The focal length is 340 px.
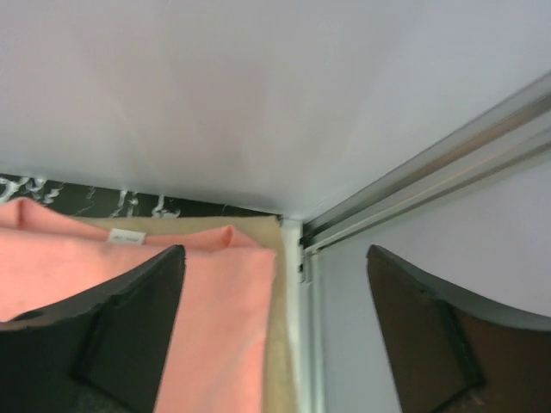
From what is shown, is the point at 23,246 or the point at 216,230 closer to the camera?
the point at 23,246

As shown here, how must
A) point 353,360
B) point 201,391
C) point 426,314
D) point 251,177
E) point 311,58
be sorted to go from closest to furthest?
point 426,314
point 311,58
point 201,391
point 251,177
point 353,360

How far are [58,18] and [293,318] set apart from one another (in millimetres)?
246

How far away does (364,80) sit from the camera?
0.17m

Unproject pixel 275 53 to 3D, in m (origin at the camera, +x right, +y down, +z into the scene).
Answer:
(-0.001, -0.071, 0.151)

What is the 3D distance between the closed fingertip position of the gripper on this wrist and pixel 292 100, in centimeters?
8.6

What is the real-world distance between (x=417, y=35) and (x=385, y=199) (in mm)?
158

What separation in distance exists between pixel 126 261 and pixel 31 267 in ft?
0.19

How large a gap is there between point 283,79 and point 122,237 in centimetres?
16.6

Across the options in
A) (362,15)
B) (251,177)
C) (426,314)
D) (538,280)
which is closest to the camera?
(426,314)

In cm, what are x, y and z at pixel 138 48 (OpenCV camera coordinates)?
(-6.3, -7.3, 15.0)

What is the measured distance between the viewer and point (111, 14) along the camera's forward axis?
0.13 metres

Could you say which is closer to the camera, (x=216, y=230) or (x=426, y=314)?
(x=426, y=314)

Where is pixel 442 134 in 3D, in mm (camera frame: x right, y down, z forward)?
(103, -48, 212)

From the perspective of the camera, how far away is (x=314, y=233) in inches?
14.90

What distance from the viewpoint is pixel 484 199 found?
20.9 centimetres

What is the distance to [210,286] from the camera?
25.8 cm

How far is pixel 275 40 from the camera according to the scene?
14.4 cm

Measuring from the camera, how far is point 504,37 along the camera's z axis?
14.0 cm

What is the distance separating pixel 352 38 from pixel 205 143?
12.2cm

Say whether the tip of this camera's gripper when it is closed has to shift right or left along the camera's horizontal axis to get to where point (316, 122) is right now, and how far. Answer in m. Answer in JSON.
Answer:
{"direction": "right", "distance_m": 0.024}

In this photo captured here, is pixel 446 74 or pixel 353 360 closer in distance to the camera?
pixel 446 74

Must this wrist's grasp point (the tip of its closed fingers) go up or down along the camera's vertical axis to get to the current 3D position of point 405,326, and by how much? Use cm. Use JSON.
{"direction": "down", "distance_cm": 1.8}

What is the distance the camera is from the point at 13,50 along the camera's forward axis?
15.3 centimetres

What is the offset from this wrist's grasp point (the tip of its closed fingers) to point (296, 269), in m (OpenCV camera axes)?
(0.017, 0.032, 0.144)

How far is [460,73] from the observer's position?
160 millimetres

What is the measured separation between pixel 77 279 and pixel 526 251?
271mm
